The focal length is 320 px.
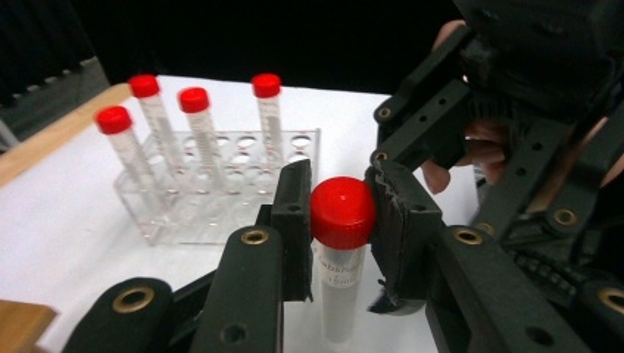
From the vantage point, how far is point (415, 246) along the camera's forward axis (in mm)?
73

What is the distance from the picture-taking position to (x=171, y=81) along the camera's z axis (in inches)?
21.10

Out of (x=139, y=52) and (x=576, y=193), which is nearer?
(x=576, y=193)

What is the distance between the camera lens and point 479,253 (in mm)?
62

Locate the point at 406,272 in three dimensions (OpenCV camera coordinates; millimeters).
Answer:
(22, 23, 75)

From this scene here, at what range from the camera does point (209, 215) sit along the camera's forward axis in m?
0.26

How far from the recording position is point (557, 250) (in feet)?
0.33

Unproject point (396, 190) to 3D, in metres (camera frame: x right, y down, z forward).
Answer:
(0.021, 0.003, 0.081)

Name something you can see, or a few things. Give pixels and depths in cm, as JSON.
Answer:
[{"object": "red cap", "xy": [342, 216], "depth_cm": 8.2}]

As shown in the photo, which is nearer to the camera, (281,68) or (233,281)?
(233,281)

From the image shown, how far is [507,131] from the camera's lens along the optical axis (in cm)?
15.3

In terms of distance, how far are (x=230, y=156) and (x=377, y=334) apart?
176mm

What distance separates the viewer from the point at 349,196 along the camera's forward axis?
0.09m

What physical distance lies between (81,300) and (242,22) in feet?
3.18

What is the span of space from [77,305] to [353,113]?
35.9 cm

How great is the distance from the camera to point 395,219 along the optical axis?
7.7 centimetres

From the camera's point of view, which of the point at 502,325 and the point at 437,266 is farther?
the point at 437,266

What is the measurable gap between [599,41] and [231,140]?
0.799ft
